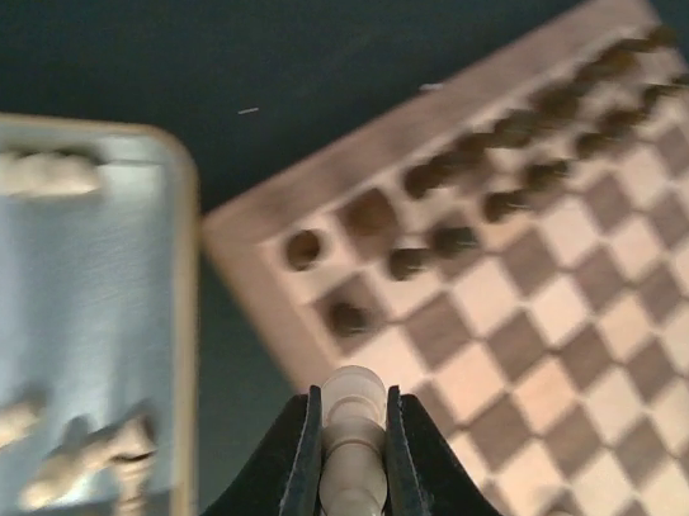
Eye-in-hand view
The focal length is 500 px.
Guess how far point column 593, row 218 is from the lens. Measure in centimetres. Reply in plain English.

Looks like 26.2 centimetres.

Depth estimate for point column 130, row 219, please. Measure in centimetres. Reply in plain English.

Approximately 22.5 centimetres.

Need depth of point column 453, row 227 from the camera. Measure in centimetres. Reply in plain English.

Looks like 24.1 centimetres.

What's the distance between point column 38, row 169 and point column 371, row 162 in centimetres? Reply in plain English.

Approximately 14.1 centimetres.

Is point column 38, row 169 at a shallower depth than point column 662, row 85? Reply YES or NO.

YES

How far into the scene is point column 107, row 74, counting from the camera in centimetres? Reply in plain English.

About 23.2 centimetres.

